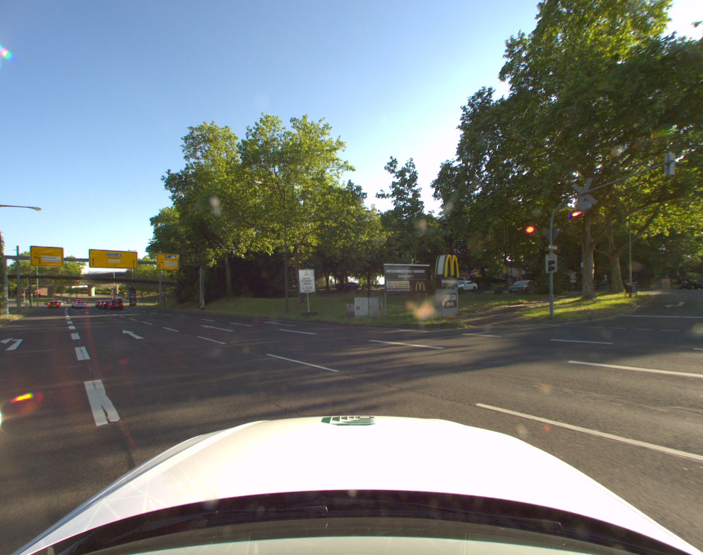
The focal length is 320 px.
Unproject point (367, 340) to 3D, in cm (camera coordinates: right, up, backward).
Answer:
(53, -214, -1102)

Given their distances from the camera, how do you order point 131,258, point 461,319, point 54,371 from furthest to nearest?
point 131,258, point 461,319, point 54,371

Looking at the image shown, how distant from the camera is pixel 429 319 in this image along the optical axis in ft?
53.3

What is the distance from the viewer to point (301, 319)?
67.9 ft

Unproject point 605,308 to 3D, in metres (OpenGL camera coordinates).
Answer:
(13.74, -1.67, -17.86)

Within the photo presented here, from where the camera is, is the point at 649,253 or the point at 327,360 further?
the point at 649,253

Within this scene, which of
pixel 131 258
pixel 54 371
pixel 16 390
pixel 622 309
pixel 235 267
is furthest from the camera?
pixel 235 267

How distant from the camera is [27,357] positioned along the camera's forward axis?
8.94m

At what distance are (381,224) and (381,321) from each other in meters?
6.71

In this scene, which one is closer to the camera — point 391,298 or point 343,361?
point 343,361

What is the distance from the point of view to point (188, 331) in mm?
15357

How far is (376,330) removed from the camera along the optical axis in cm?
1461

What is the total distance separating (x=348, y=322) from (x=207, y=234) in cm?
3427

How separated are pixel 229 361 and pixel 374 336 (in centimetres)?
571

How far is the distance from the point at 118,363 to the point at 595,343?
12.7 metres

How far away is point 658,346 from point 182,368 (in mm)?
11676

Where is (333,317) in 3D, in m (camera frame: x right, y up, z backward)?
(-1.12, -2.42, -19.64)

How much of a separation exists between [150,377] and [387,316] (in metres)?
12.6

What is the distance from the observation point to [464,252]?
186ft

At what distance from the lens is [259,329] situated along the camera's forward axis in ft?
51.3

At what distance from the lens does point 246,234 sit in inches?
1415

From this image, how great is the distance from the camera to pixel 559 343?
30.0 feet

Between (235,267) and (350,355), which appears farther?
(235,267)
